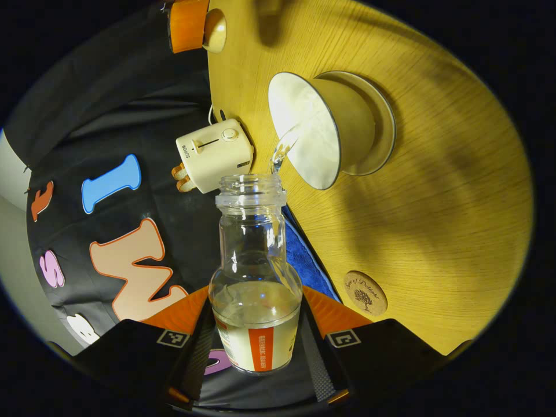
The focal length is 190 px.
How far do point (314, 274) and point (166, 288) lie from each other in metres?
0.412

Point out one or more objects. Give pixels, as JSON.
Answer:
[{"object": "tilted water bottle", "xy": [256, 278]}]

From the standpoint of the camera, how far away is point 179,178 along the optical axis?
0.395 m

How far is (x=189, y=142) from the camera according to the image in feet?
1.112

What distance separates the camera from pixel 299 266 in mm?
376

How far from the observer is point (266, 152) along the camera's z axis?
368 mm

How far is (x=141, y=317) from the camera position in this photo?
35.0 cm

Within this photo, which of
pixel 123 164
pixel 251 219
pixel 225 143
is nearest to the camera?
pixel 251 219

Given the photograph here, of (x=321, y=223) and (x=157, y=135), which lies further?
(x=157, y=135)

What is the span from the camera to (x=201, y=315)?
88 mm

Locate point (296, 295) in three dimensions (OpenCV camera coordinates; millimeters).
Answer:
(13, 62, 104)

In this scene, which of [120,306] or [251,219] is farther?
[120,306]

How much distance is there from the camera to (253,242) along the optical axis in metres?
0.100

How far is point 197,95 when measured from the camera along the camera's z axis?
577mm

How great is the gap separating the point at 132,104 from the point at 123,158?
11.77 inches

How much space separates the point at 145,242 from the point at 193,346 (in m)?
0.505

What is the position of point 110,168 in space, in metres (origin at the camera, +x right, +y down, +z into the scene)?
(-0.564, -0.162, 0.427)

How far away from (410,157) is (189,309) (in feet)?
0.656
